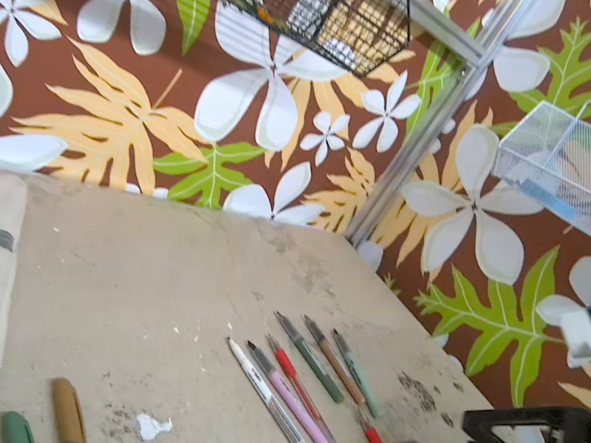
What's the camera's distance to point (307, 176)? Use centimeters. 83.9 centimeters
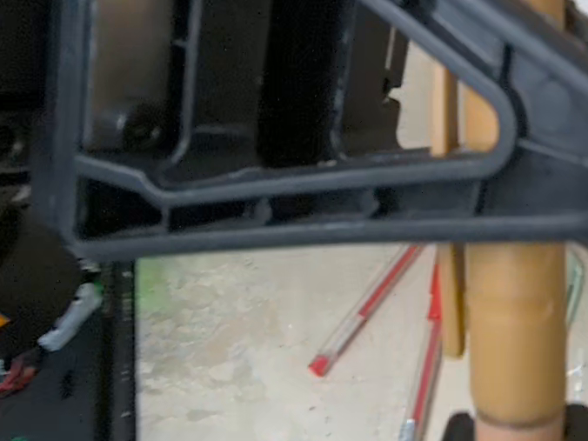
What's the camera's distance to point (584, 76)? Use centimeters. 5.2 centimeters
